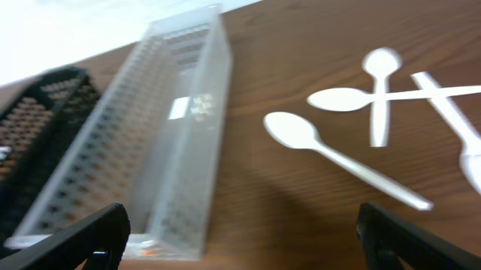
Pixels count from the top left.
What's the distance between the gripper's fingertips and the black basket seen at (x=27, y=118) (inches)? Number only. 16.7
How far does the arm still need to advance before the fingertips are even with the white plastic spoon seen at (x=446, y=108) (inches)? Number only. 6.4
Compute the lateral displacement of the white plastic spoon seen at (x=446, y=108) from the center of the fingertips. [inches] right: 8.2
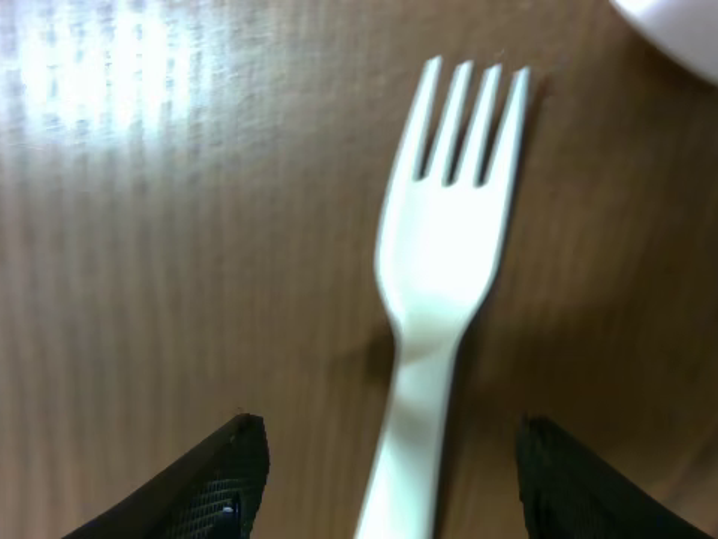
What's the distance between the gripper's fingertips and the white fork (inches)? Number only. 1.9
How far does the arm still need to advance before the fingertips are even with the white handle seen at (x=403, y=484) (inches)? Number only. 0.9
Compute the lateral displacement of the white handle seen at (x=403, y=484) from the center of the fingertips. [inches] right: 0.2
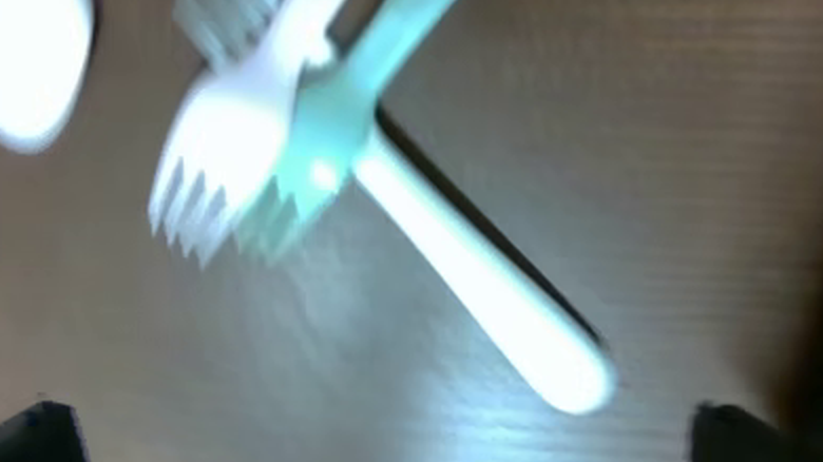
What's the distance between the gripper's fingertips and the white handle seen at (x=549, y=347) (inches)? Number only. 4.8
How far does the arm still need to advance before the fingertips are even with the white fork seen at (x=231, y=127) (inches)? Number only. 3.3
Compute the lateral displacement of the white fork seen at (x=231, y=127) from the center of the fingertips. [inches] left: 1.4
